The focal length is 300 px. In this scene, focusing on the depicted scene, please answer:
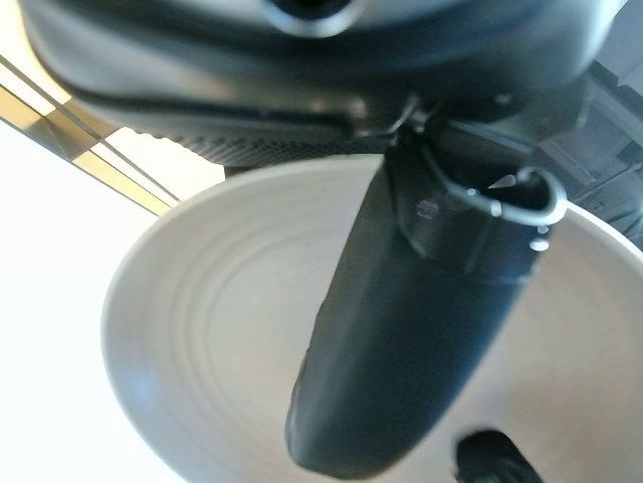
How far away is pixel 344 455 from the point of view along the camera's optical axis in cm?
8.1

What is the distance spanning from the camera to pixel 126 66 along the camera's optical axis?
4.7 cm

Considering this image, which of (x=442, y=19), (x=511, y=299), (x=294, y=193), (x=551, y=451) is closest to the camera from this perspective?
(x=442, y=19)

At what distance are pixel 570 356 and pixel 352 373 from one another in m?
0.112

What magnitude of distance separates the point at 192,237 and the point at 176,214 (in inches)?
0.47

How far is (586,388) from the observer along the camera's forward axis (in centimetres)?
13.1

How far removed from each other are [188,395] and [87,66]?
15.9cm

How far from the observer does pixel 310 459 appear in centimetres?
8.5

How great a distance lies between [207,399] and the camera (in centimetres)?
16.7

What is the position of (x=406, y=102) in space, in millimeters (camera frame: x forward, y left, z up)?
(54, -13, 27)

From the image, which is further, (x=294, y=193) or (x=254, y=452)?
(x=254, y=452)

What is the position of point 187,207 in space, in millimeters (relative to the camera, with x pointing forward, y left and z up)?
(113, 54, 18)

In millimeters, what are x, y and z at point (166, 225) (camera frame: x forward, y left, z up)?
(120, 65, 12)

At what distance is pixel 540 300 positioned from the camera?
122mm

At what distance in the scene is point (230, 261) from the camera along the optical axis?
0.136 metres

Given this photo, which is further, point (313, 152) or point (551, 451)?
point (551, 451)

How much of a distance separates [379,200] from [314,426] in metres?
0.059

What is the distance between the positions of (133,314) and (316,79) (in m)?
0.139

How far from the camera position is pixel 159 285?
0.457ft

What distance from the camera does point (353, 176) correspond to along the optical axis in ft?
0.300

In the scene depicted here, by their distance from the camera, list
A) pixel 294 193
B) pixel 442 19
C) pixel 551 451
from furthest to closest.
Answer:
pixel 551 451 → pixel 294 193 → pixel 442 19

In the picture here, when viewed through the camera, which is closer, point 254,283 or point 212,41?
point 212,41
